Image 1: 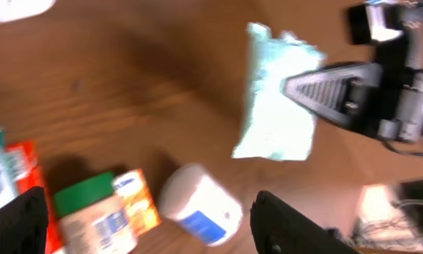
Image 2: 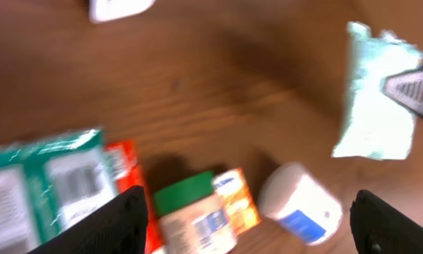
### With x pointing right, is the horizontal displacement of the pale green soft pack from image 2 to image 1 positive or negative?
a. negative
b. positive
a

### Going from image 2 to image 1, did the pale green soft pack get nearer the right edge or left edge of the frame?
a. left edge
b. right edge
a

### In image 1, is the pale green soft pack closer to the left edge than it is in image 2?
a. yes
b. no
a

